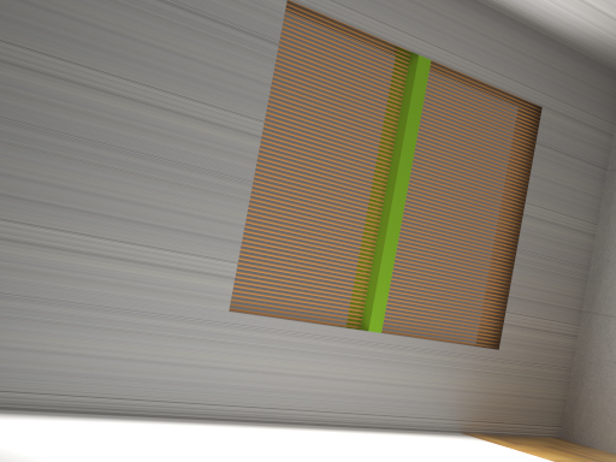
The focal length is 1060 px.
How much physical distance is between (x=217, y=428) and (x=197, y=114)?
1813mm

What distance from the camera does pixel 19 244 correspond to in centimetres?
539

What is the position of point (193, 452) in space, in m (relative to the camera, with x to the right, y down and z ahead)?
(-0.57, 1.10, 5.25)

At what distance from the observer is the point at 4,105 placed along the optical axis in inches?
207

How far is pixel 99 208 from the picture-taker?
5.70m

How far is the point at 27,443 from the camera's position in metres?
4.72

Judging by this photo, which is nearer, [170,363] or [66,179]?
[66,179]

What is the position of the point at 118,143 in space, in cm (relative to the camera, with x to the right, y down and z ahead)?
(-103, -47, 574)

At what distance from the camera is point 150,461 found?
4854 mm

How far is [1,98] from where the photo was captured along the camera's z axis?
5.24 metres

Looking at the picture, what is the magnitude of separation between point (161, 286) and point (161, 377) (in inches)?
20.8

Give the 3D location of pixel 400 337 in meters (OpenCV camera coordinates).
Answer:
(0.65, 0.75, 7.52)

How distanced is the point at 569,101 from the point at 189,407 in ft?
13.9

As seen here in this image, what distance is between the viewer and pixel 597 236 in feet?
30.0

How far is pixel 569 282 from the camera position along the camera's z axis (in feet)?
29.3

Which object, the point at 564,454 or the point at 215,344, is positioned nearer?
the point at 215,344

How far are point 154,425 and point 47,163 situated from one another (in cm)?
156

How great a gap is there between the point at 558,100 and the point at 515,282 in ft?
4.91

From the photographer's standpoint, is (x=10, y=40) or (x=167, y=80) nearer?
(x=10, y=40)

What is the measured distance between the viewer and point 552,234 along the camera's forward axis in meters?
8.70

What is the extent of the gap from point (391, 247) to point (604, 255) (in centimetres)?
256

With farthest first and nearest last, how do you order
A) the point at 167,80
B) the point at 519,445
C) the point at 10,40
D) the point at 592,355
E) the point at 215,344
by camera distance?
the point at 592,355
the point at 519,445
the point at 215,344
the point at 167,80
the point at 10,40

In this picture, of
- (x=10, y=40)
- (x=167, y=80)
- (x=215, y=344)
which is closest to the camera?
(x=10, y=40)
